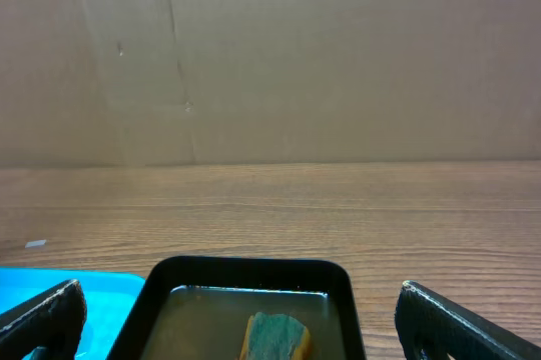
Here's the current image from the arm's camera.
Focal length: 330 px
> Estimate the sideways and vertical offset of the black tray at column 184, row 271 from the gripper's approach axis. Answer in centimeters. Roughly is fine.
6 centimeters to the left, 16 centimeters down
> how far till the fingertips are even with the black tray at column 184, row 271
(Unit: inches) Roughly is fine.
around 8 inches
